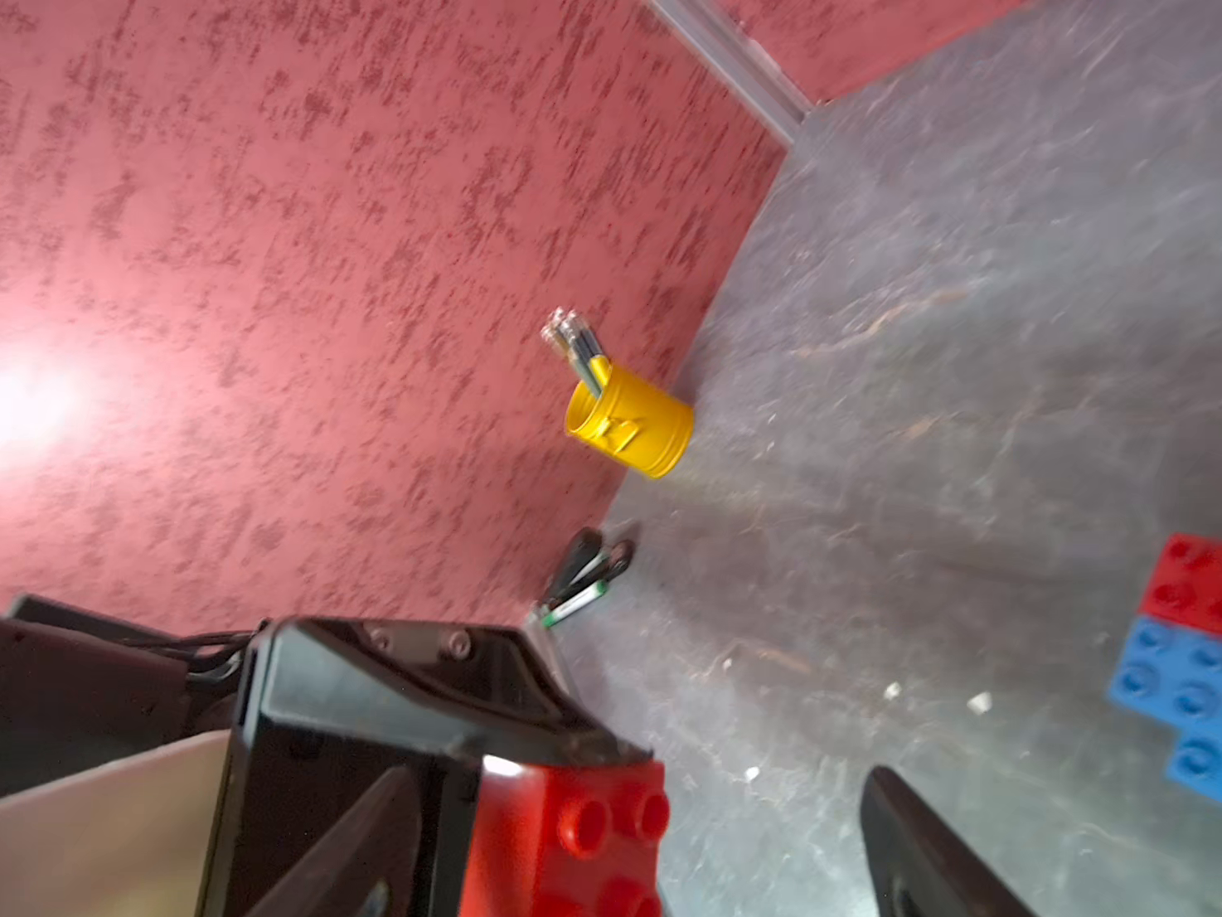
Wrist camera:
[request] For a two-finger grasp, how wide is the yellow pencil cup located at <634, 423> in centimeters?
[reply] 8
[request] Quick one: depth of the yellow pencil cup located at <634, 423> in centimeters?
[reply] 59
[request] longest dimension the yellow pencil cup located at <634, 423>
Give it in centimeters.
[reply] 14
